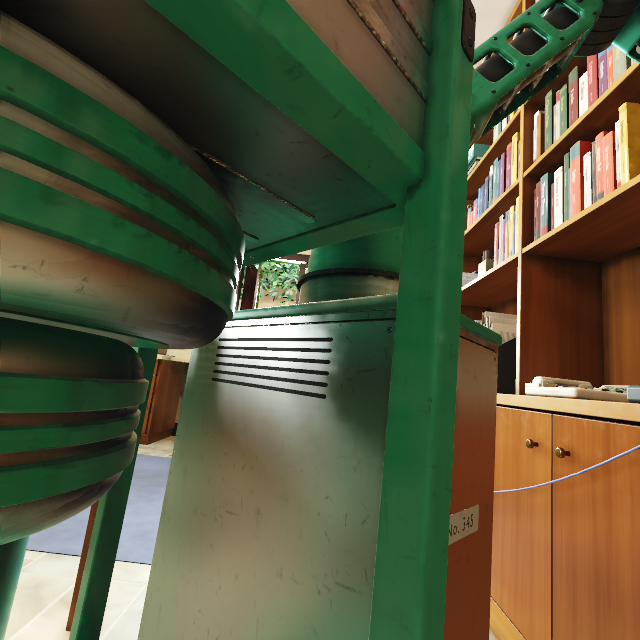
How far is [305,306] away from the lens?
1.251 ft

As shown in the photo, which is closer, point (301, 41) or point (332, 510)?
point (301, 41)

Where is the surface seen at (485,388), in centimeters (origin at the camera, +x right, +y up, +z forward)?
(17.8, -7.4, 38.0)

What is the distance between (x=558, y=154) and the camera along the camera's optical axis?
3.845 feet

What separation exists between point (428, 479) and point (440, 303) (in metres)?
0.096

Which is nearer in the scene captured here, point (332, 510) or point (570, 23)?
point (332, 510)

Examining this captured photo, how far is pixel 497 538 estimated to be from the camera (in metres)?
1.090

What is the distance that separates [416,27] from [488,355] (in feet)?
1.006

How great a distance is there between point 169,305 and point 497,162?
1810 mm

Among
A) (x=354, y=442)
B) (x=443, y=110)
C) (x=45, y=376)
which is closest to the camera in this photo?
(x=45, y=376)

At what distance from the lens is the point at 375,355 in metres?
0.305

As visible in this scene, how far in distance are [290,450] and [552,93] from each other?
5.011 ft

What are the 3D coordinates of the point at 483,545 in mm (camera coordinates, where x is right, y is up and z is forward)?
(167, -230, 359)

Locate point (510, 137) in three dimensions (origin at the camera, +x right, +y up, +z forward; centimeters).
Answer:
(83.1, 79.6, 153.8)

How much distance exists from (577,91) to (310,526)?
56.96 inches

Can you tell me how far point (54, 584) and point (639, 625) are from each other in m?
1.462

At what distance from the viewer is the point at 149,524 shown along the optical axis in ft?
5.004

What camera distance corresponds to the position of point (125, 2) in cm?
14.0

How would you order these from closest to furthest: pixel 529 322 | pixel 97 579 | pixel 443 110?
pixel 443 110 → pixel 97 579 → pixel 529 322

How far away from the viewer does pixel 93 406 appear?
0.672 feet

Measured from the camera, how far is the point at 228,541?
0.388 metres

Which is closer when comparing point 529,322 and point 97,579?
point 97,579

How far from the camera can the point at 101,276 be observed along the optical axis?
0.511 feet
